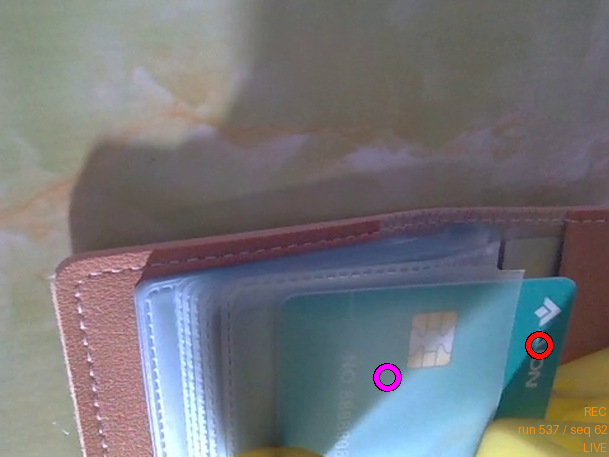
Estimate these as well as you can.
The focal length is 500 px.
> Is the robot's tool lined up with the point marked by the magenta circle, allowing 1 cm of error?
no
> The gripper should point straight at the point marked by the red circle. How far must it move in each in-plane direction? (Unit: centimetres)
4.9 to the right / 1.8 up
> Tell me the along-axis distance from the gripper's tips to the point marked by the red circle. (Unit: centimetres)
0.8
